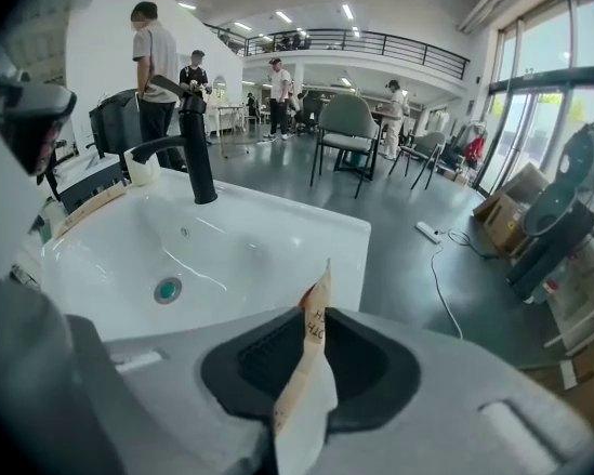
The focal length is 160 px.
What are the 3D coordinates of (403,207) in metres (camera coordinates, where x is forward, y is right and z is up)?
(1.328, 0.994, 0.279)

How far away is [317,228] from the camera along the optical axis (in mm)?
240

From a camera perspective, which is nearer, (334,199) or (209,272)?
(209,272)

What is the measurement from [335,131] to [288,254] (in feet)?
4.064

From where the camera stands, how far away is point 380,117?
125.5 cm

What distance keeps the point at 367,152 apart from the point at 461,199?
6.545ft

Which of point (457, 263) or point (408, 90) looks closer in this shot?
point (457, 263)

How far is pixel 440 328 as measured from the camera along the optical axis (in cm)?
53.0

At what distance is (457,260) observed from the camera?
83.6cm

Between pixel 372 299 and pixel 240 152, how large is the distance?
8.672ft

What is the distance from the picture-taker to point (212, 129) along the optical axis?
3.289 metres

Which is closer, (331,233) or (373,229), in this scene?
(331,233)

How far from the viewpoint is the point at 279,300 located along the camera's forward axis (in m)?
0.175

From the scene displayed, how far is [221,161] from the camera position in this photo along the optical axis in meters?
1.972

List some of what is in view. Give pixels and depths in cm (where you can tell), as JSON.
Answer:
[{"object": "white sink", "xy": [238, 235], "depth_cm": 23.6}, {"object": "railed balcony", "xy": [357, 47]}, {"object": "toothbrush", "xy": [305, 393]}, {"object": "black faucet", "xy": [195, 147], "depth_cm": 21.9}]

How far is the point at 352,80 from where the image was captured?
4.015 metres

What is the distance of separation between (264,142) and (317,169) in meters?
1.810

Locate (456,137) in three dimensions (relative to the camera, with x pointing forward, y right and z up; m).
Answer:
(2.421, 3.762, 2.372)
